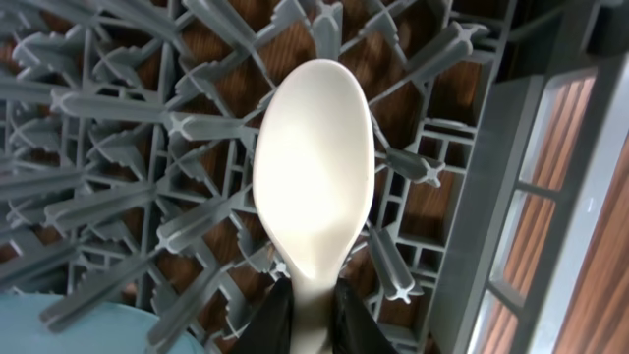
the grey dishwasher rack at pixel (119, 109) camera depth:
16.7 centimeters
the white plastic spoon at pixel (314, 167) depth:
9.8 centimeters
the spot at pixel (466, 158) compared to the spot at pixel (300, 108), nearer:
the spot at pixel (300, 108)
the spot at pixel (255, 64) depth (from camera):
21.0 centimeters
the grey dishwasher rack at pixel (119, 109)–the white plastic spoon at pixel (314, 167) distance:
12.7 centimeters
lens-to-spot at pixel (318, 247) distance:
9.3 centimeters
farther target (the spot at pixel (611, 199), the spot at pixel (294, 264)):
the spot at pixel (611, 199)
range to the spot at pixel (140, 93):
20.9 centimeters
